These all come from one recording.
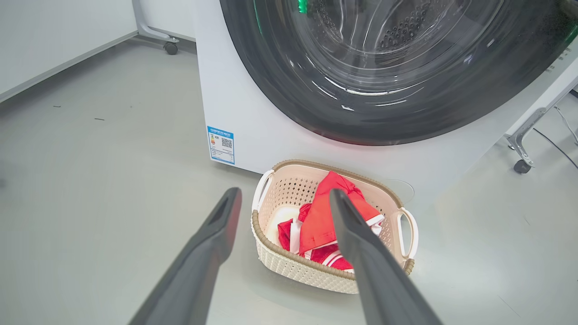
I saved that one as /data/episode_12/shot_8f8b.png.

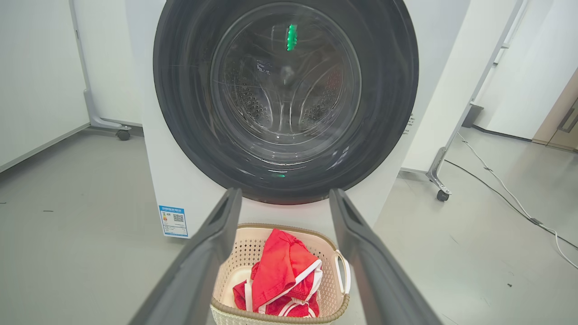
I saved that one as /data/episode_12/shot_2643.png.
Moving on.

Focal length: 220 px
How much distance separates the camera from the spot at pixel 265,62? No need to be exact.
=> About 43 centimetres.
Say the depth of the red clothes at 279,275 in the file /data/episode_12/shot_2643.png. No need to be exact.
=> About 43 centimetres.
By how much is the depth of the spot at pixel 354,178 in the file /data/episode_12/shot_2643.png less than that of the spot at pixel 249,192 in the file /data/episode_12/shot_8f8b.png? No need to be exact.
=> 7 centimetres.
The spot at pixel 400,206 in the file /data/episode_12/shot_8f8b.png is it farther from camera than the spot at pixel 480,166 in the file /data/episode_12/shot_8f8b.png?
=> No.
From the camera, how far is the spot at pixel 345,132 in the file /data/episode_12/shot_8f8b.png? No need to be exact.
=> About 39 centimetres.
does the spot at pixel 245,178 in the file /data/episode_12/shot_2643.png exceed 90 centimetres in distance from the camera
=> No.
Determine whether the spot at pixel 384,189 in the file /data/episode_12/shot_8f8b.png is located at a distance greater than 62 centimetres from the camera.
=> No.
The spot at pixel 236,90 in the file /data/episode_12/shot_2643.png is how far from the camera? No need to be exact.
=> About 45 centimetres.
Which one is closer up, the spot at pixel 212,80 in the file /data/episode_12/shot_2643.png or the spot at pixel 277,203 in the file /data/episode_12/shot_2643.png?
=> The spot at pixel 212,80 in the file /data/episode_12/shot_2643.png.
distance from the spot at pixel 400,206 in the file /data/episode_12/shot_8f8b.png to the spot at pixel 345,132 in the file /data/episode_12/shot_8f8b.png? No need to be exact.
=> About 18 centimetres.
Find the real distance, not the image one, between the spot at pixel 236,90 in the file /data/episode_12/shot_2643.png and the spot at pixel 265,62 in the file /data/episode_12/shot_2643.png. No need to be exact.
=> About 8 centimetres.
